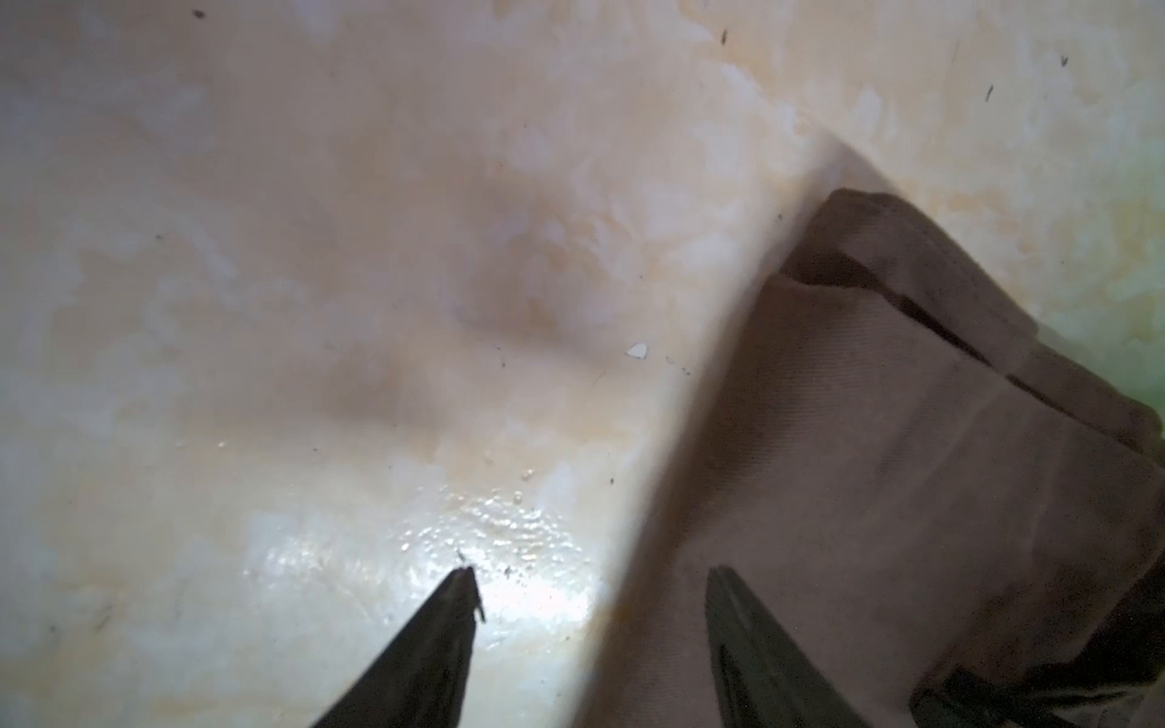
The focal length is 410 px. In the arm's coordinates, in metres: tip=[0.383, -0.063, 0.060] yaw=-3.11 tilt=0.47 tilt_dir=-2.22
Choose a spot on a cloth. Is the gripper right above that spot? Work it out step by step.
Cloth: pixel (916, 476)
Going straight down, the gripper lands at: (546, 502)
Gap right in the picture ≈ 0.125 m
Gap up in the picture ≈ 0.006 m
Picture right, in the arm's axes = (cos(yaw), sin(yaw)) = (cos(-3.11), sin(-3.11)) = (-1.000, -0.032)
Picture up, in the arm's axes = (-sin(yaw), cos(yaw)) = (0.032, -1.000)
Move = gap right * picture right + gap up * picture up = 0.125 * (-1.000, -0.032) + 0.006 * (0.032, -1.000) = (-0.125, -0.010) m
Goal = tip + move = (0.383, -0.063) + (-0.125, -0.010) = (0.258, -0.073) m
Length of the move = sqrt((-0.125)^2 + (-0.010)^2) = 0.125 m
Lined up (within 0.02 m)? 0.125 >= 0.02, so no
